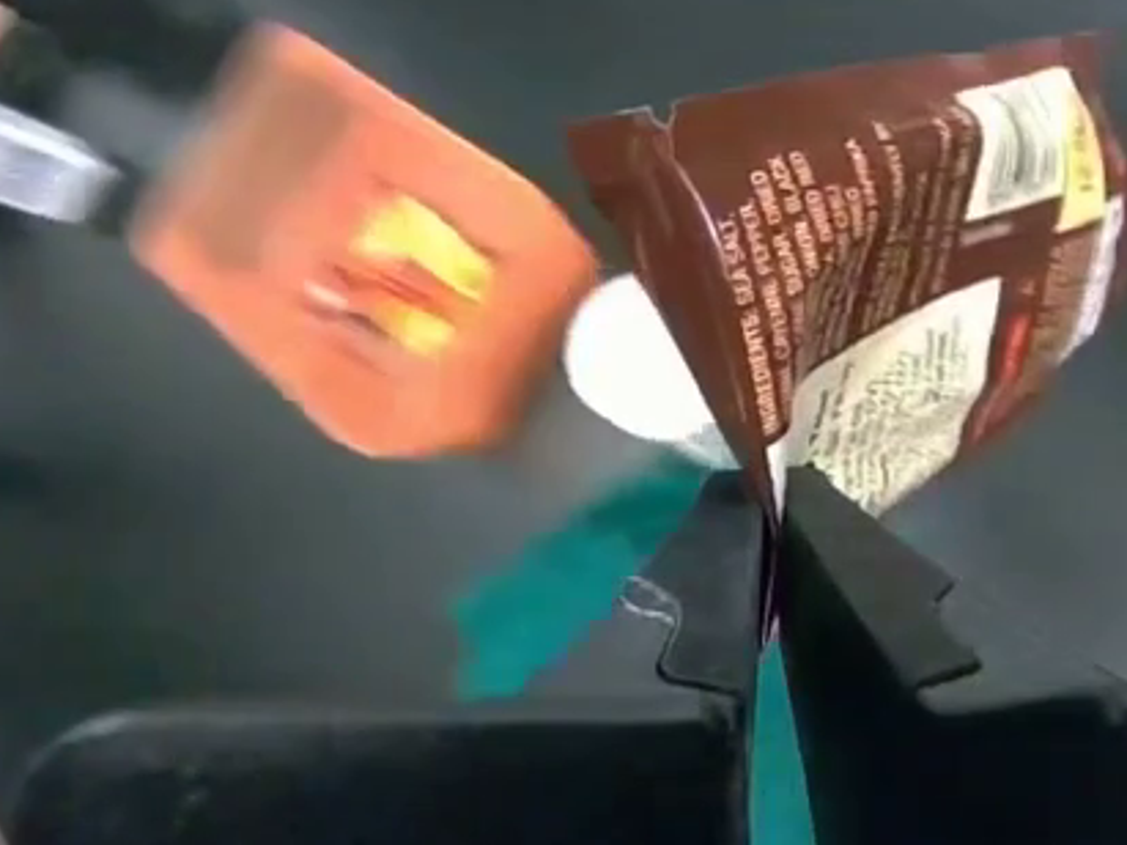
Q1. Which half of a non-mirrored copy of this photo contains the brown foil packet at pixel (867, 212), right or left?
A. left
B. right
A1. B

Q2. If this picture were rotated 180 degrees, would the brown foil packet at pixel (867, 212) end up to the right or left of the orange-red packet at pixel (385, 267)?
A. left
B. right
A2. A

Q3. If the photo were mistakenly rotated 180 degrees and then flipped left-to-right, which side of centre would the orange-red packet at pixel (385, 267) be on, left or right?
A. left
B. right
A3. A

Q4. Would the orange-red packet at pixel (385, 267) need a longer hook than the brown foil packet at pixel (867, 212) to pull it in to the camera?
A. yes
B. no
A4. A

